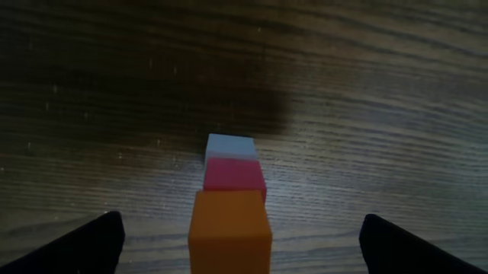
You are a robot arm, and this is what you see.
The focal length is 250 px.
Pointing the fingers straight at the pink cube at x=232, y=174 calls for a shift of 0.4 centimetres left and 1.1 centimetres up.
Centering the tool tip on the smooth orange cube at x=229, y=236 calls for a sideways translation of 0.2 centimetres left.
